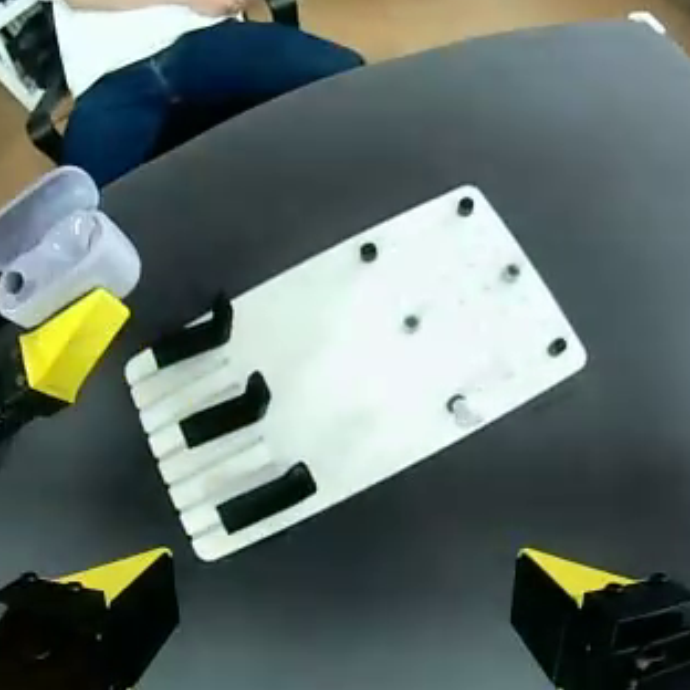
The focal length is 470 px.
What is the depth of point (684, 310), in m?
0.301
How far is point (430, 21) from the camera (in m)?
1.250
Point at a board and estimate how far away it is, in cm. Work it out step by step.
Location: (388, 323)
Endpoints: (295, 265), (399, 470)
Size in pixels = sqrt((399 - 295)^2 + (470 - 265)^2) = 230 px
True size: about 16.0 cm
Depth = focal length * true size / size in pixels = 470 * 16.0 / 230 = 32.7 cm
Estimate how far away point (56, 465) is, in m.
0.321
